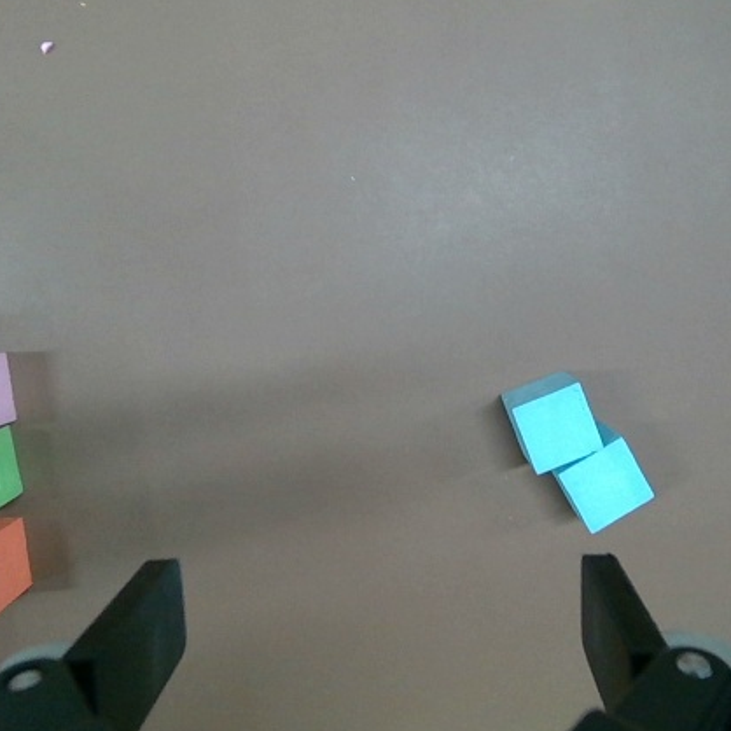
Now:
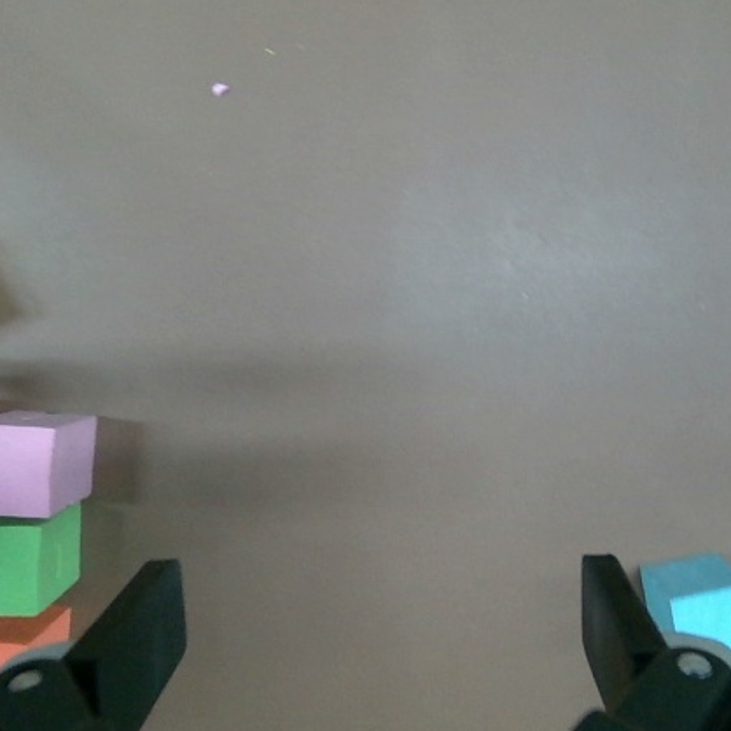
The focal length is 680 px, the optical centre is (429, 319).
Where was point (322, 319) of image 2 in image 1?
[181, 232]
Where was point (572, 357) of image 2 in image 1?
[405, 224]
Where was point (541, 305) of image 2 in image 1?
[369, 184]
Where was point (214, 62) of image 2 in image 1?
[35, 23]
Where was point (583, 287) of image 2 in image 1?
[402, 161]
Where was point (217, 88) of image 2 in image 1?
[44, 46]
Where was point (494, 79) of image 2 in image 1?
out of view
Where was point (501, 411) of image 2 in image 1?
[352, 283]
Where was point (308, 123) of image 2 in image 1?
[132, 62]
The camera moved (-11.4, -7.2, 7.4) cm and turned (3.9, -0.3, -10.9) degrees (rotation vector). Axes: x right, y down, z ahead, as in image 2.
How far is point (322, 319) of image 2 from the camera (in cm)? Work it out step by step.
Same point in image 1: (181, 232)
Lens distortion: small
With the camera's turn undone = (181, 232) rotated by (-3.9, 0.3, 10.9) degrees = (203, 234)
Parallax in x = 203 - 322 = -119 px
Pixels from centre = 203 - 429 = -226 px
Depth = (focal length * move right - pixels from centre * move ahead) / parallax = (680 * (-11.4) - (-226) * 7.4) / (-119) = (-7752 - (-1672.4)) / (-119) = -6079.6 / (-119) = 51.1 cm
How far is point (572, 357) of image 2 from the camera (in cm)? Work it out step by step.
Same point in image 1: (405, 224)
Lens distortion: small
With the camera's turn undone = (405, 224) rotated by (-3.9, 0.3, 10.9) degrees = (423, 268)
Parallax in x = 423 - 572 = -149 px
Pixels from centre = 423 - 429 = -6 px
Depth = (focal length * move right - pixels from centre * move ahead) / parallax = (680 * (-11.4) - (-6) * 7.4) / (-149) = (-7752 - (-44.4)) / (-149) = -7707.6 / (-149) = 51.7 cm
